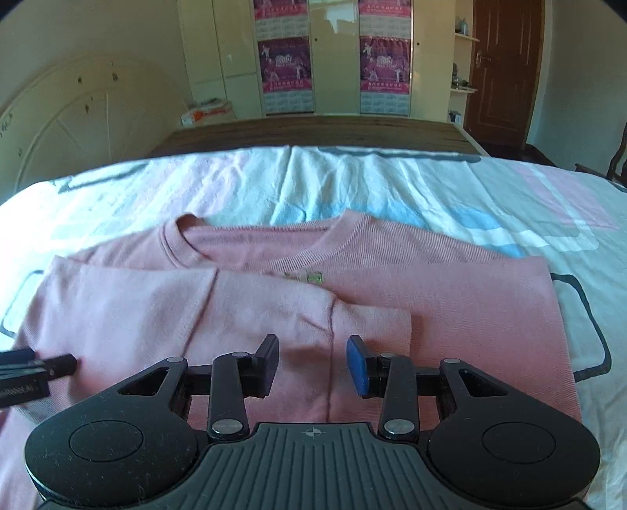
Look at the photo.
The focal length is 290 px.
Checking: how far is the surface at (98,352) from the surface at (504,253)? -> Looks like 14 in.
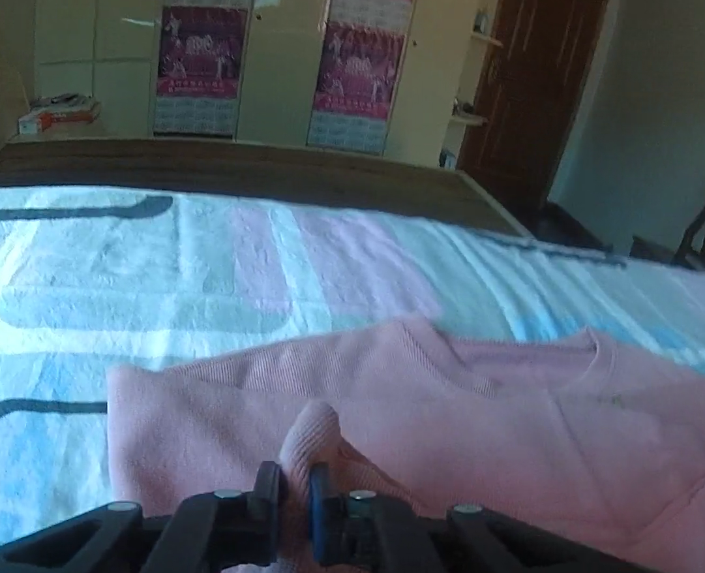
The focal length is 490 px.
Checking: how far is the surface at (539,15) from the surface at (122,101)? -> Looks like 101 in.
